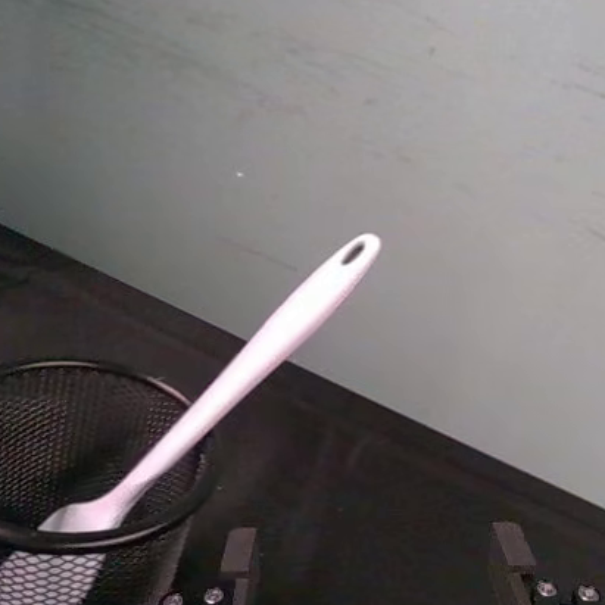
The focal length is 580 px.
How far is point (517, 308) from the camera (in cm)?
69.7
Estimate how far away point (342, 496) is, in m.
0.352
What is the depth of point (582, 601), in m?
0.129
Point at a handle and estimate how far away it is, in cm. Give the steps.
Pixel: (321, 293)
Opposite edges: (114, 501), (377, 238)
Size in the image = sqrt((377 - 114)^2 + (501 - 238)^2) = 372 px
Actual size: about 13.6 cm
Distance = focal length * actual size / size in the image = 580 * 13.6 / 372 = 21.2 cm
